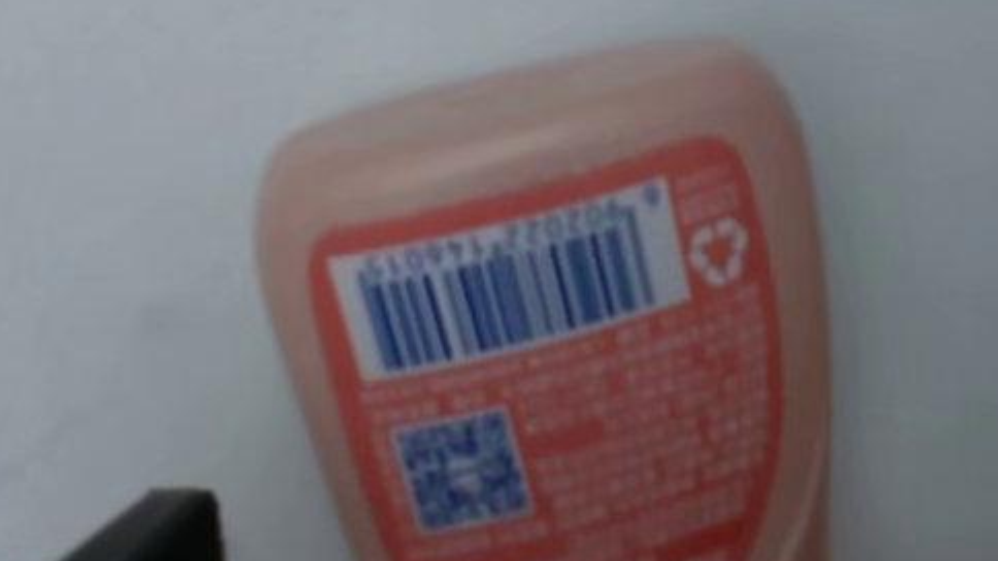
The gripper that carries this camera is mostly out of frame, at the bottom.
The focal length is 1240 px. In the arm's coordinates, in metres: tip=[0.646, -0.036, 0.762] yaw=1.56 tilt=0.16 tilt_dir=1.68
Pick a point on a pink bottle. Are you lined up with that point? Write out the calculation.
Pink bottle: at (545, 275)
Spot straight below the gripper: (638, 514)
Offset right in the image ≈ -0.008 m
Offset up in the image ≈ 0.024 m
Image right, in the arm's axes = (cos(yaw), sin(yaw)) = (cos(1.56), sin(1.56)) = (0.011, 1.000)
Image up, in the arm's axes = (-sin(yaw), cos(yaw)) = (-1.000, 0.011)
Move = offset right * image right + offset up * image up = -0.008 * (0.011, 1.000) + 0.024 * (-1.000, 0.011) = (-0.024, -0.008) m
Goal = tip + move = (0.646, -0.036) + (-0.024, -0.008) = (0.622, -0.044) m
Distance to move = sqrt((-0.024)^2 + (-0.008)^2) = 0.025 m
Lined up (within 0.02 m)? 0.025 >= 0.02, so no
